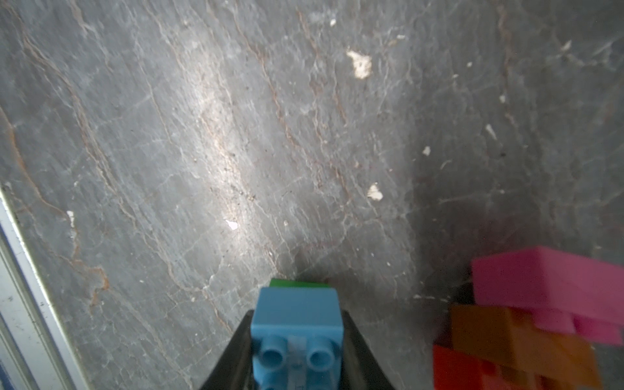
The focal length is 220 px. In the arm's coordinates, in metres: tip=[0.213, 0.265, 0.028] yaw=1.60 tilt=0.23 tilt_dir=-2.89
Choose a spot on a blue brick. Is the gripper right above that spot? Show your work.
Blue brick: pixel (297, 314)
Spot straight below the gripper: (301, 320)
Gap right in the image ≈ -0.002 m
Gap up in the image ≈ 0.014 m
Image right, in the arm's axes = (cos(yaw), sin(yaw)) = (cos(1.60), sin(1.60)) = (-0.029, 1.000)
Image up, in the arm's axes = (-sin(yaw), cos(yaw)) = (-1.000, -0.029)
Move = gap right × image right + gap up × image up = -0.002 × (-0.029, 1.000) + 0.014 × (-1.000, -0.029) = (-0.014, -0.002) m
New position = tip + move = (0.213, 0.265) + (-0.014, -0.002) = (0.199, 0.263) m
Distance to move = √((-0.014)² + (-0.002)²) = 0.014 m
Lined up (within 0.02 m)? 0.014 < 0.02, so yes
